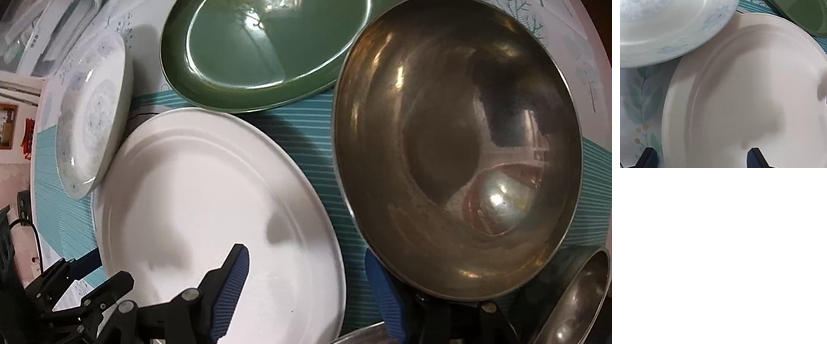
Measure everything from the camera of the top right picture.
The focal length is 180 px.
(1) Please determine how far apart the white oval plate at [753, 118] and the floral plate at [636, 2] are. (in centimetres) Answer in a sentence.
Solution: The estimated distance from the floral plate at [636, 2] to the white oval plate at [753, 118] is 14.7 cm.
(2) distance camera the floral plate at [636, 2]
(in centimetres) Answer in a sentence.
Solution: The image puts the floral plate at [636, 2] at a depth of 12.8 cm.
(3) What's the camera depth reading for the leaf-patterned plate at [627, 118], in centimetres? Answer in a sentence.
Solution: The range from the camera to the leaf-patterned plate at [627, 118] is 11.1 cm.
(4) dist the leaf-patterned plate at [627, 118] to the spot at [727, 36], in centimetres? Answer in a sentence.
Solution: A straight line from the leaf-patterned plate at [627, 118] to the spot at [727, 36] would be 10.3 cm long.
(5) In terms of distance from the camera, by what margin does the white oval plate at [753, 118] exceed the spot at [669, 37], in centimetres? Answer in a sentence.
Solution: The depth of the white oval plate at [753, 118] exceeds that of the spot at [669, 37] by 2.2 cm.
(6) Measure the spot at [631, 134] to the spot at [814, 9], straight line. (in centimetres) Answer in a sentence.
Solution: distance from the spot at [631, 134] to the spot at [814, 9] is roughly 29.1 cm
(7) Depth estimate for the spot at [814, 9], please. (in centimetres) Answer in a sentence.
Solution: Looking through the camera, the spot at [814, 9] is about 23.5 cm away.
